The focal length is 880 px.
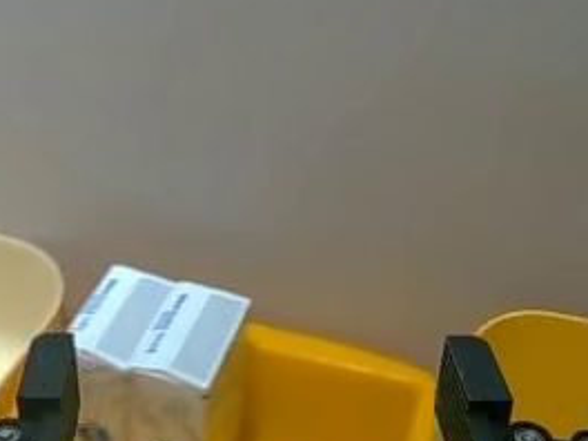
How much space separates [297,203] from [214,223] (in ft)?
0.151

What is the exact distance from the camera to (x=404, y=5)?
1.110 feet

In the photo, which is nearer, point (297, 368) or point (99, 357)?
point (99, 357)

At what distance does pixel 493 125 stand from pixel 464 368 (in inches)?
8.18

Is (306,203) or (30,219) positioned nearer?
(306,203)

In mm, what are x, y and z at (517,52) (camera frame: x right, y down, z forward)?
(83, -64, 336)

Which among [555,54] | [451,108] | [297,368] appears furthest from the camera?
[297,368]

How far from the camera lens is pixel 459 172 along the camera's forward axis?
0.372 metres

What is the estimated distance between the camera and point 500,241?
385 mm

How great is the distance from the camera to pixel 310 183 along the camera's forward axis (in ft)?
1.298

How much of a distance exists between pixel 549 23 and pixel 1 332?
0.342m

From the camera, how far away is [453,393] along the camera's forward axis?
0.545ft

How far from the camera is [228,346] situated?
378 millimetres

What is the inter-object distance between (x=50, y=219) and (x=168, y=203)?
74mm

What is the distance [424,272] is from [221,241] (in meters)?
0.098

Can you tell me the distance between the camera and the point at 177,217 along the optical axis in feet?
1.410

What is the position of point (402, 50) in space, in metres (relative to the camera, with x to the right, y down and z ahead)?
(0.042, -0.067, 0.348)

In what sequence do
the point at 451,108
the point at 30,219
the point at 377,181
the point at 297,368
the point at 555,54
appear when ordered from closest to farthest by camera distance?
the point at 555,54 < the point at 451,108 < the point at 377,181 < the point at 297,368 < the point at 30,219

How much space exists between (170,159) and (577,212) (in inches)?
7.10

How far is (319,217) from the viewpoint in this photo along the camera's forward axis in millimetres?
405

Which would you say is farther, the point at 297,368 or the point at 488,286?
the point at 297,368

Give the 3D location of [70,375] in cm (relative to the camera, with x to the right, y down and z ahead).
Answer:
(-4.0, 2.8, 15.5)

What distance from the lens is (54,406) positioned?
0.149 metres
